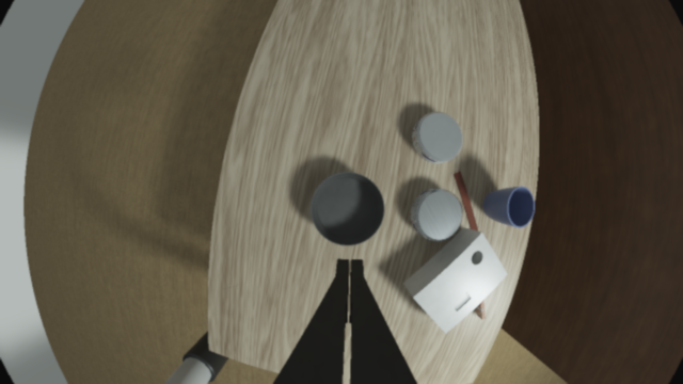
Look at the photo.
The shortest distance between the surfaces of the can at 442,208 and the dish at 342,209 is 5.2 cm.
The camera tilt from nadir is 0°.
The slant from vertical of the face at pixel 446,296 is 90°.
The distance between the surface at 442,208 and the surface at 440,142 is 10.5 cm.
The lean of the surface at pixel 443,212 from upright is 90°.
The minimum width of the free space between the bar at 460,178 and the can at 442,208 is 2.0 cm.
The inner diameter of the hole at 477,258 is 2.4 cm.
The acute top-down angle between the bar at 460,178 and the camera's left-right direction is 69°.
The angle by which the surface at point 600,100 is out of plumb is 0°.
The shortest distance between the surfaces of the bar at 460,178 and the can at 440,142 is 2.7 cm.
